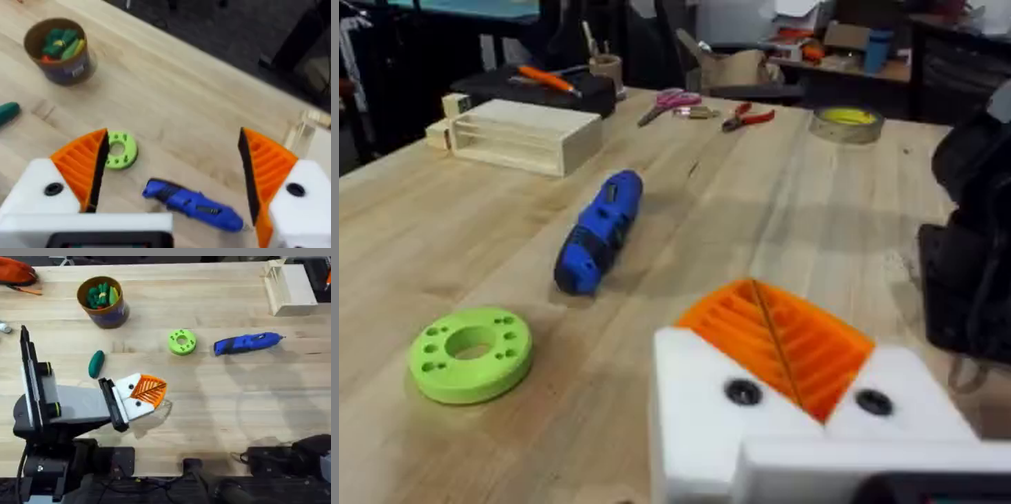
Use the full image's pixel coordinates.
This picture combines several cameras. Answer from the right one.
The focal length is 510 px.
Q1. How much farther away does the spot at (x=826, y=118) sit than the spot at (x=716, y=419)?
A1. 71.8cm

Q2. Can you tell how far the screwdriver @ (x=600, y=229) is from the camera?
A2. 47.9cm

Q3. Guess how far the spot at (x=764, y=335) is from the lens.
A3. 13.8cm

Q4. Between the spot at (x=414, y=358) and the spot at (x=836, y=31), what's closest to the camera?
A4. the spot at (x=414, y=358)

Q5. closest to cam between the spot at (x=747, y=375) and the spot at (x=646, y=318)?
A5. the spot at (x=747, y=375)

